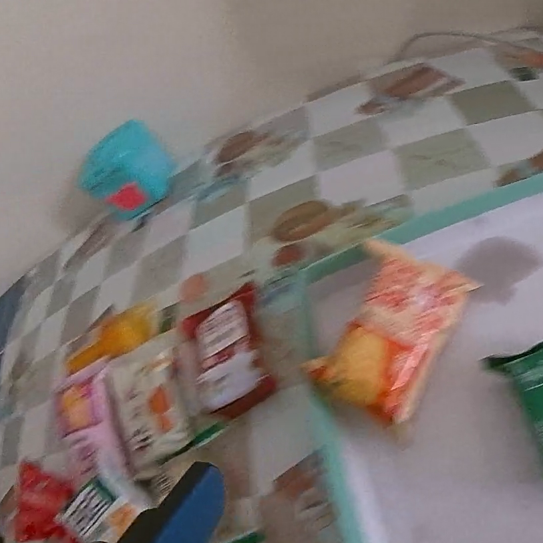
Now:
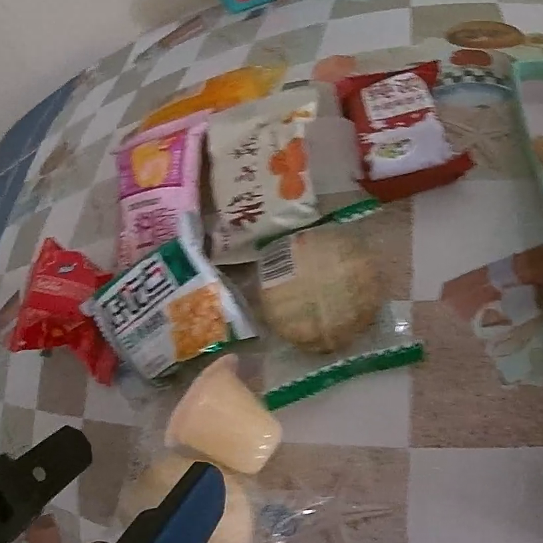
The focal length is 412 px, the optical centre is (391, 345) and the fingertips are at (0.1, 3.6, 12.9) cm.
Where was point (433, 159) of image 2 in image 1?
[244, 389]
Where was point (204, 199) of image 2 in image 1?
[118, 430]
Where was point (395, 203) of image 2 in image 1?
[238, 418]
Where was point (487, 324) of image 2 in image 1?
[306, 507]
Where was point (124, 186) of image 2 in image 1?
[63, 427]
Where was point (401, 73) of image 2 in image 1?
[223, 303]
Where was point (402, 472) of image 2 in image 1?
out of view
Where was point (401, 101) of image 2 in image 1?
[223, 335]
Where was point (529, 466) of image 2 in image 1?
out of view
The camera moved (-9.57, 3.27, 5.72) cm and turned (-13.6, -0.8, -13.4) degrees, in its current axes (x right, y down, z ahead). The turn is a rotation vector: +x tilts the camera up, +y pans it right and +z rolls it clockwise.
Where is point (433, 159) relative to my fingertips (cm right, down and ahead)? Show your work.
Match in image 1: (244, 389)
Lens distortion: too large to triangulate
Depth by eye ~ 16.4 cm
Right of the camera ~ 1.8 cm
Down from the camera ~ -8.0 cm
From the fingertips = (right, down, depth) - fingertips = (1.8, -8.0, 16.4) - (0.1, 3.6, 12.9) = (1.7, -11.6, 3.5) cm
Between the fingers? no
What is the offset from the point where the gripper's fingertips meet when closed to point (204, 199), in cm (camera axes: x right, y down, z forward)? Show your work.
Match in image 1: (118, 430)
Lens distortion: too large to triangulate
Depth by eye ~ 20.2 cm
Right of the camera ~ -10.4 cm
Down from the camera ~ -8.1 cm
From the fingertips = (right, down, depth) - fingertips = (-10.4, -8.1, 20.2) - (0.1, 3.6, 12.9) = (-10.5, -11.7, 7.3) cm
Between the fingers? no
